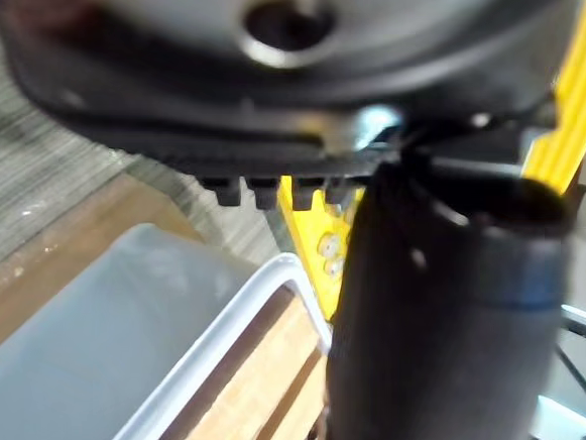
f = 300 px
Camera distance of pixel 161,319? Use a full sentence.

From the viewpoint of this photo, pixel 161,319 is 0.348 metres away.

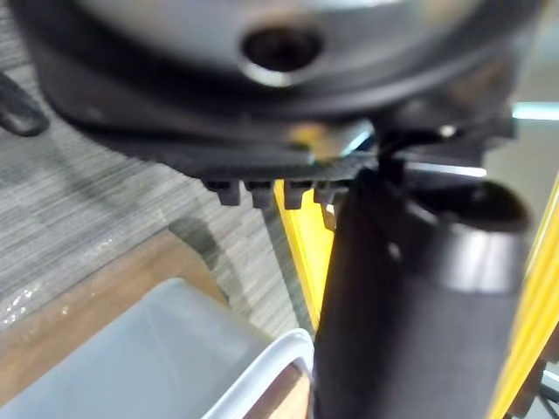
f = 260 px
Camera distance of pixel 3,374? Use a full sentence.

From the viewpoint of this photo, pixel 3,374 is 0.444 metres away.

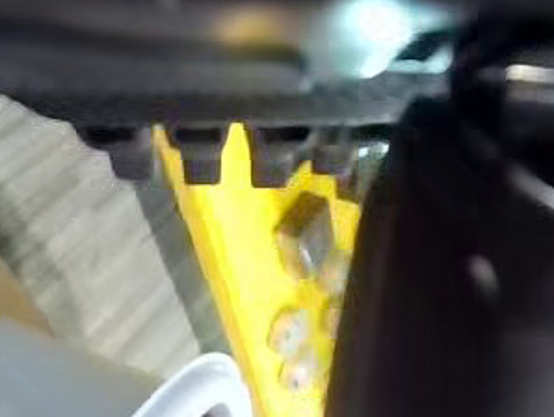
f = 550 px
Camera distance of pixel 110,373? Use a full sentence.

From the viewpoint of this photo, pixel 110,373 is 0.367 metres away.

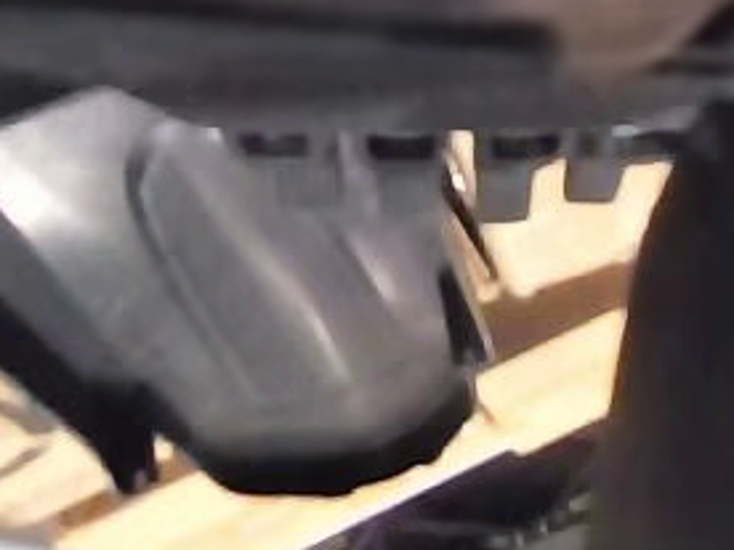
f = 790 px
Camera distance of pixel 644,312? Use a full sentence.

From the viewpoint of this photo, pixel 644,312 is 0.062 metres away.

